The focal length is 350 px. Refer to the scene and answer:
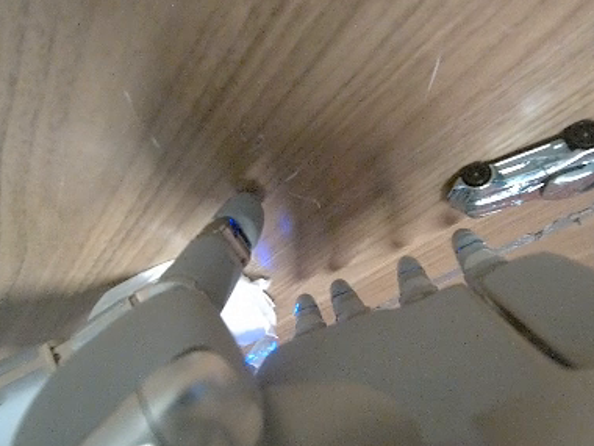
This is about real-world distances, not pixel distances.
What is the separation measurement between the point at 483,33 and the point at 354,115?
0.045 metres

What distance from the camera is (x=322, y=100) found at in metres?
0.118

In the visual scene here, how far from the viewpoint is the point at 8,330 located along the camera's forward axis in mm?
227

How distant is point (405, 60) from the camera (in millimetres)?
109

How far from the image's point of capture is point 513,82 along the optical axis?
124 millimetres

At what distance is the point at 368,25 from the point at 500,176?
0.098 m

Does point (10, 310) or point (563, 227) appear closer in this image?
point (10, 310)

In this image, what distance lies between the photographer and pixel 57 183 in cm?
13.0

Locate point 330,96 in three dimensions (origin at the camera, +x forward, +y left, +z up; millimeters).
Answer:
(117, -11, 39)

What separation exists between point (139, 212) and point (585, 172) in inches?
7.72

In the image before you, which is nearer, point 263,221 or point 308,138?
point 308,138

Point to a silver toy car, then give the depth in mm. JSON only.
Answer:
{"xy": [543, 171], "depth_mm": 152}

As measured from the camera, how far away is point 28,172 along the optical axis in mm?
124

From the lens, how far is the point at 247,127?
0.400 ft

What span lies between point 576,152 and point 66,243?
0.749 feet

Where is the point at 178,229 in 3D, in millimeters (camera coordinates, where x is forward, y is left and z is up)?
(165, 55, -3)

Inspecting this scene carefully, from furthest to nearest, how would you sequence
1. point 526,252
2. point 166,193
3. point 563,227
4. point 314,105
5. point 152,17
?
point 526,252 → point 563,227 → point 166,193 → point 314,105 → point 152,17

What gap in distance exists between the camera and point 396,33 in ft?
0.335
